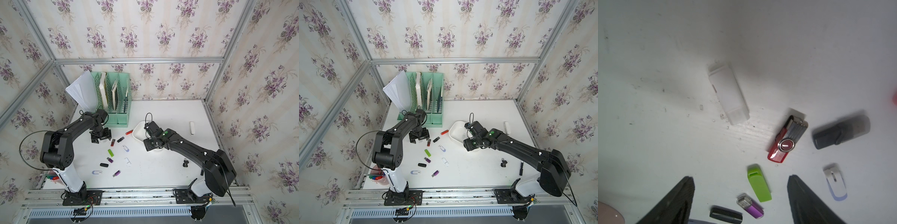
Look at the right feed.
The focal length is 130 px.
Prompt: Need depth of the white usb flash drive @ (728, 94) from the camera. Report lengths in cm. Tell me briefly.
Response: That's 11.5 centimetres.

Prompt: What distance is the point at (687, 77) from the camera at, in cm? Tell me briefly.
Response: 10.9 centimetres.

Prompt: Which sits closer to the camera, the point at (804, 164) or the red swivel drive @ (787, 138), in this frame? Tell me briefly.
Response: The red swivel drive @ (787, 138) is nearer the lens.

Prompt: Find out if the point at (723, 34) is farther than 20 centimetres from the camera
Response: No

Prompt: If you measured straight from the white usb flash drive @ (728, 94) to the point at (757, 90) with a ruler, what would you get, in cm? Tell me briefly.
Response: It comes to 2.7 centimetres.

